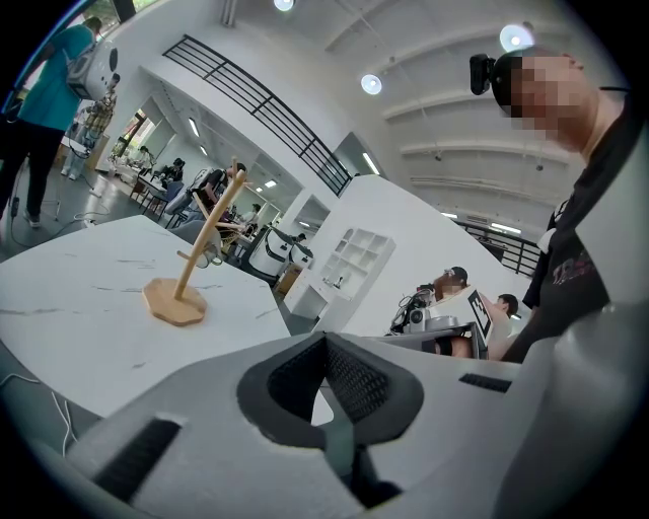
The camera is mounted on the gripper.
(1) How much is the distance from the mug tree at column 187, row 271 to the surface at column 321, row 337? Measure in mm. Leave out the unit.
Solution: 346
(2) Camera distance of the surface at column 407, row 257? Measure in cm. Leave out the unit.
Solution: 214
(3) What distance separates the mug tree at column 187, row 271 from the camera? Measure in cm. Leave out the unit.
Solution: 27
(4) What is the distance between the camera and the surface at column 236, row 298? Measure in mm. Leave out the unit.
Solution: 486
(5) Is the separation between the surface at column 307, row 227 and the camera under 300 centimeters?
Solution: No
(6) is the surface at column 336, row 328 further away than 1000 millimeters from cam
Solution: Yes
